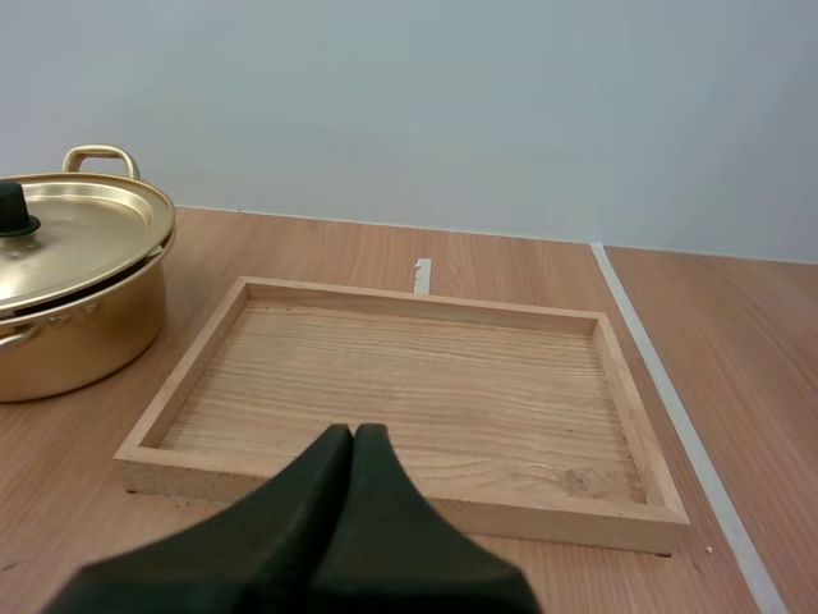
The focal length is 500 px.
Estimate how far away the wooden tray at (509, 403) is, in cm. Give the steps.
Physical size ≈ 26.2 cm
Opposite edges: (165, 383), (653, 435)
Size in the image = √((653 - 165)² + (435 - 383)²) = 491 px
Depth = focal length · physical size / size in the image = 500 · 26.2 / 491 = 26.7 cm
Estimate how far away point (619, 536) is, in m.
0.225
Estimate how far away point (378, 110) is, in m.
0.425
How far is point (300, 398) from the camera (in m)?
0.284
